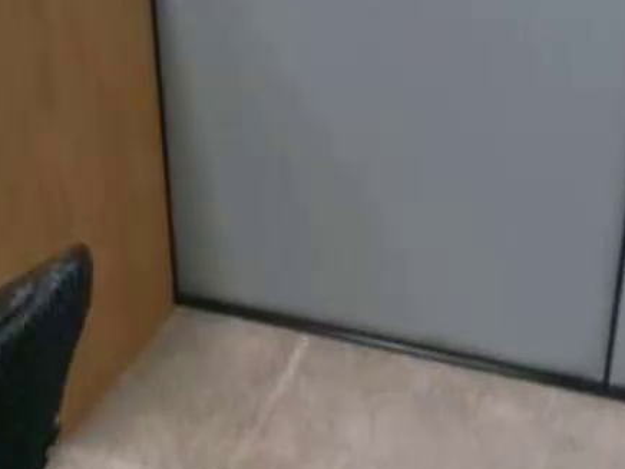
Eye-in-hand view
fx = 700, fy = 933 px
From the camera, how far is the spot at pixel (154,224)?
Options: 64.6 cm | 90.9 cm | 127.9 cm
90.9 cm
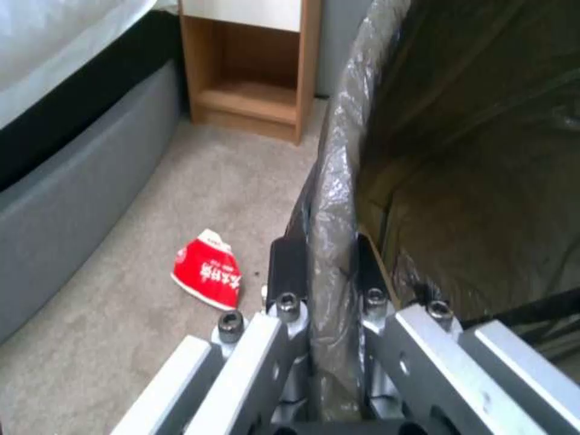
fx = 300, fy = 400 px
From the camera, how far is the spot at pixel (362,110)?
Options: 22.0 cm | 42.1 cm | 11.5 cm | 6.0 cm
11.5 cm
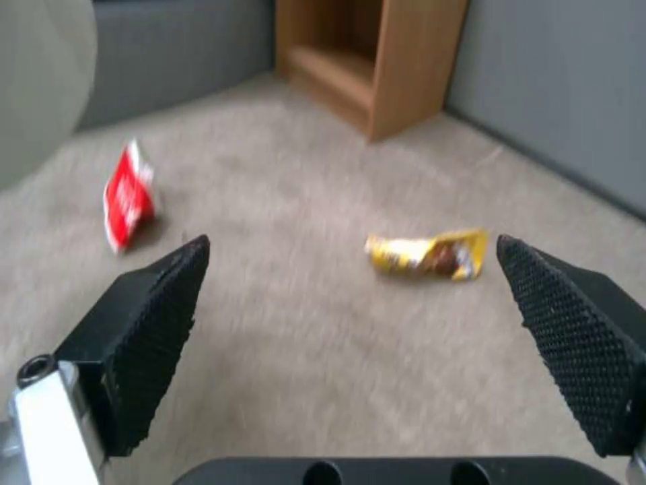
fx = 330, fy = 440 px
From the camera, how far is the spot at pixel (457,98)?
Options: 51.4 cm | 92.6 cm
92.6 cm
